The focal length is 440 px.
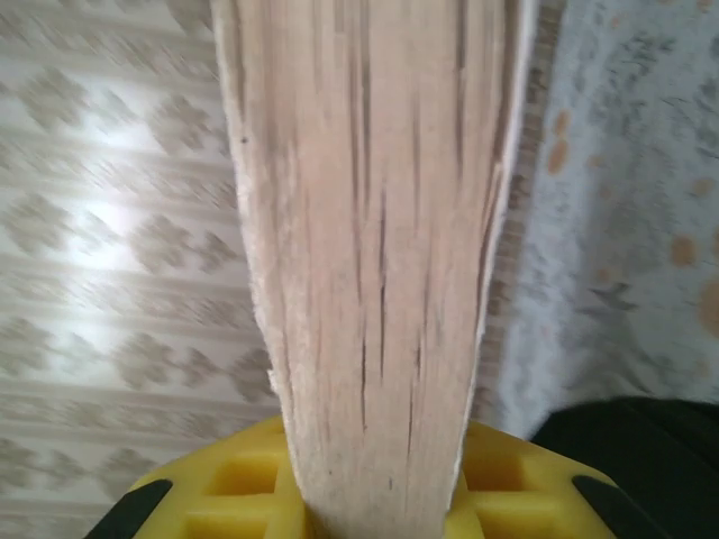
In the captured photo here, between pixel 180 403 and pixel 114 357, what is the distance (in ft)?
0.31

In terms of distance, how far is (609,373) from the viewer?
35.9 centimetres

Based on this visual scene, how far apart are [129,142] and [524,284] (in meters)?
0.49

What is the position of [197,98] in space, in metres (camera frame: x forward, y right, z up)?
(0.511, -0.195, 0.202)

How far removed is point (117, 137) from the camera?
50.0 cm

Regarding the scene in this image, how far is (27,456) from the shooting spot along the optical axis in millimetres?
507

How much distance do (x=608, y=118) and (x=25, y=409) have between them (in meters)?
0.70

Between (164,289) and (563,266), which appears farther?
(164,289)

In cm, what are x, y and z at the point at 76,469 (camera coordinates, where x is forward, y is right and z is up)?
(51.6, -34.1, -23.8)

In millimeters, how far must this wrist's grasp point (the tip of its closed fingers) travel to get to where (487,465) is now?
30

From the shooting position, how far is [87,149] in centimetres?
49.6

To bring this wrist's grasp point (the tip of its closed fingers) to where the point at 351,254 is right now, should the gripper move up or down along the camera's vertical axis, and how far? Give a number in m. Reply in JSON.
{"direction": "up", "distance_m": 0.036}

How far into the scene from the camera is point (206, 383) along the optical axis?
1.747 ft

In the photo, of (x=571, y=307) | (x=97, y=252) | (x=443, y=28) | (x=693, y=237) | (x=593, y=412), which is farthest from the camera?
(x=97, y=252)

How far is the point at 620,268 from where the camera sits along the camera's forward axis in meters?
0.37

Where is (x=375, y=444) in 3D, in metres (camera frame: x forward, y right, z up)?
(0.060, 0.002, -0.024)

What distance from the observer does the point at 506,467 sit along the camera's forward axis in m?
0.07

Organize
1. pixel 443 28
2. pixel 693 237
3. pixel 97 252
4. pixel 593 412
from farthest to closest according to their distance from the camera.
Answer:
1. pixel 97 252
2. pixel 693 237
3. pixel 593 412
4. pixel 443 28

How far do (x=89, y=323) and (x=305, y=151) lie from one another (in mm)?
558

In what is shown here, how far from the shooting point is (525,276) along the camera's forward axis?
517 millimetres

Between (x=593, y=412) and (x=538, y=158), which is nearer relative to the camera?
(x=593, y=412)

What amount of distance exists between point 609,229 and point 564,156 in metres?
0.12

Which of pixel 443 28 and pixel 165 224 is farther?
pixel 165 224

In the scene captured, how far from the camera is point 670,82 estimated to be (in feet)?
1.13

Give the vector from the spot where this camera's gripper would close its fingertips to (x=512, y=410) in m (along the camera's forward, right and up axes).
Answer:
(0.402, 0.168, -0.125)

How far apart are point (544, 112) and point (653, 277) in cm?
29.4

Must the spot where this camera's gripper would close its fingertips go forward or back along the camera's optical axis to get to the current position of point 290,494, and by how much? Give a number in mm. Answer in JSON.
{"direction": "back", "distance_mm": 33}
